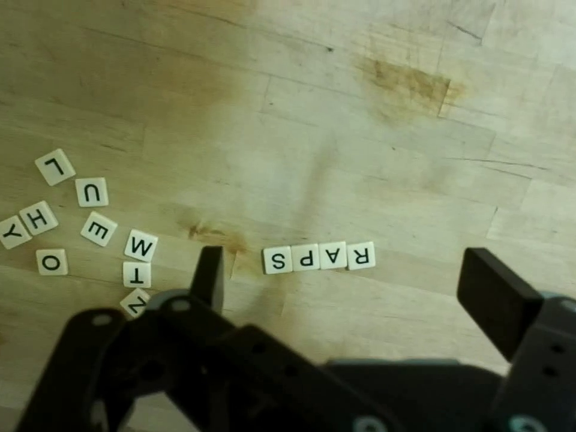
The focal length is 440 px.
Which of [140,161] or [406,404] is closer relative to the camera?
[406,404]

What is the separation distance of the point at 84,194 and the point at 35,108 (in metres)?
0.06

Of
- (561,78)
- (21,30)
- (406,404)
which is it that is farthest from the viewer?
(561,78)

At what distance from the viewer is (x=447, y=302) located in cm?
32.0

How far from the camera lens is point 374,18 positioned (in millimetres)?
262

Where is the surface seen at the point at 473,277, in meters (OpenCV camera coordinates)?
(0.063, 0.021, 0.155)

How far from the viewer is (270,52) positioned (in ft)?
0.86

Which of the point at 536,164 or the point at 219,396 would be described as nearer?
the point at 219,396

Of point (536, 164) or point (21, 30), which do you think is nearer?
point (21, 30)

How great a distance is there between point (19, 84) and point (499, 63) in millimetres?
289

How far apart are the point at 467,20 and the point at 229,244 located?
0.20m

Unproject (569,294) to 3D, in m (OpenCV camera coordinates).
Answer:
(0.196, 0.055, 0.325)

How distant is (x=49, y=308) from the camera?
0.30 metres

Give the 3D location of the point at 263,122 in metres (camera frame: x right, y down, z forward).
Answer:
(-0.015, -0.058, 0.274)

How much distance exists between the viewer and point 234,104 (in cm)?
26.9

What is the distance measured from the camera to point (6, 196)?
0.27 metres

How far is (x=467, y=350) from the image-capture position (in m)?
0.33

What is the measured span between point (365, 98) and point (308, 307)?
14.6 cm

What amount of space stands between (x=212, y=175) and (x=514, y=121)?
0.19 metres

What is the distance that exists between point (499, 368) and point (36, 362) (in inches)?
13.40

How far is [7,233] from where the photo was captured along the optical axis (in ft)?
0.91

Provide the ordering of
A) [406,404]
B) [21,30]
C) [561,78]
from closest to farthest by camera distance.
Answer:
[406,404] → [21,30] → [561,78]

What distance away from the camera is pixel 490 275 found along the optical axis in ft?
0.47
